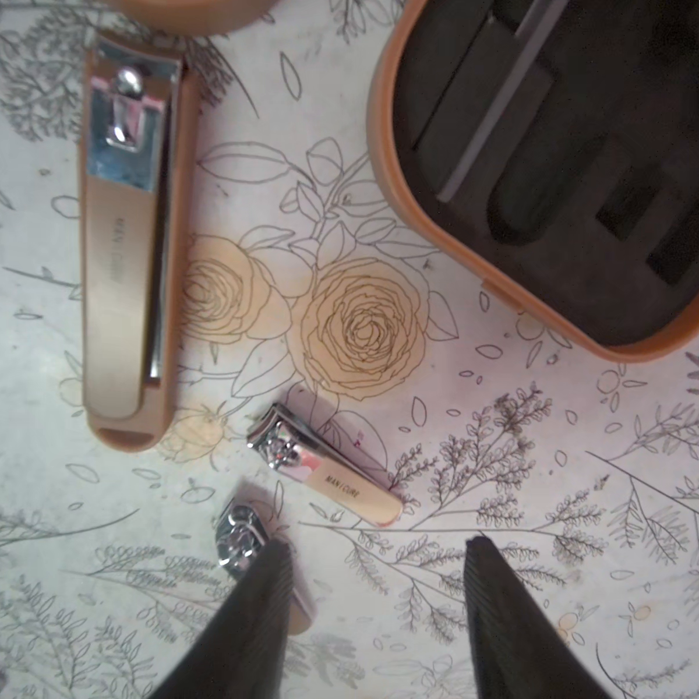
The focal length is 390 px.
(1) To give the large brown clipper at (129, 242) more sideways clearance from the small clipper at (325, 478), which way should the large brown clipper at (129, 242) be slid in the image, left or right?
Solution: left
(2) If you numbered the small clipper at (325, 478) and the large brown clipper at (129, 242) from right to left, which would get number 1: the large brown clipper at (129, 242) or the small clipper at (325, 478)?
Solution: the small clipper
